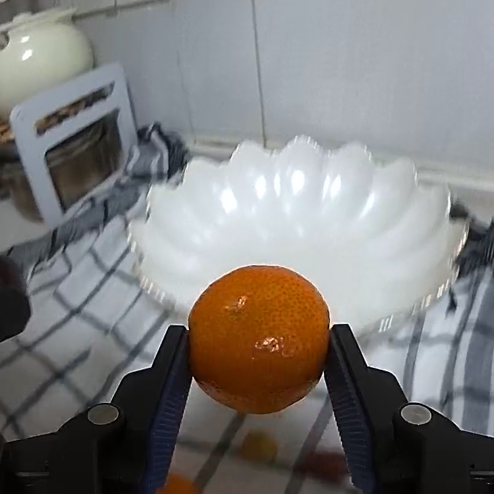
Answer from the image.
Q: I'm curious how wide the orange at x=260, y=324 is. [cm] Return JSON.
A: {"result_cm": 3.9}
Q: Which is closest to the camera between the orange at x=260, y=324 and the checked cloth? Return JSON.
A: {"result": "orange"}
